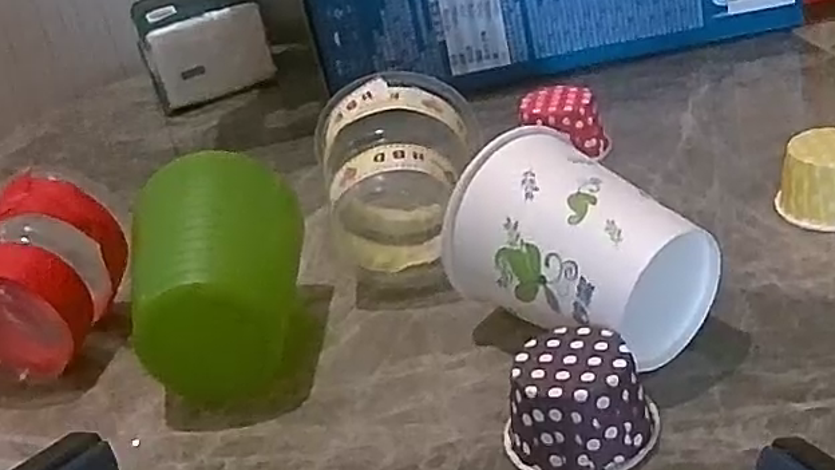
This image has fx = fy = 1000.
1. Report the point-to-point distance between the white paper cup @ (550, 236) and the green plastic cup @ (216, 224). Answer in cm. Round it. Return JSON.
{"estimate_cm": 13}
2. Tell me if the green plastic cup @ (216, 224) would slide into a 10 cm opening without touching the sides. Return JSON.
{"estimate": true}
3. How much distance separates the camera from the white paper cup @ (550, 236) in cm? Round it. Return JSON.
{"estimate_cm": 33}
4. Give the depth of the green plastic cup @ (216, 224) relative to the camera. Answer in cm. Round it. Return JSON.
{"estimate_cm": 37}
